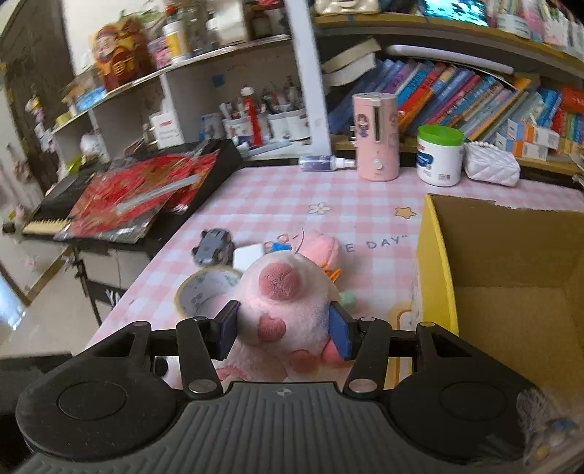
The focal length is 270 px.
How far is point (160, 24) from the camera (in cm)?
64.5
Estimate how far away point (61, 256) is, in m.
1.96
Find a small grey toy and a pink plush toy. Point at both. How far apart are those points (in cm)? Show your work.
Small grey toy: pixel (215, 247), depth ~ 35.0 cm
Pink plush toy: pixel (284, 293), depth ~ 12.8 cm
Gap in the image plane ~ 8.9 cm
Depth gap = 35.0 - 12.8 = 22.2 cm
Total distance = sqrt(gap in the image plane**2 + depth gap**2) = sqrt(8.9**2 + 22.2**2) = 23.9 cm
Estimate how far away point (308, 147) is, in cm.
71.3
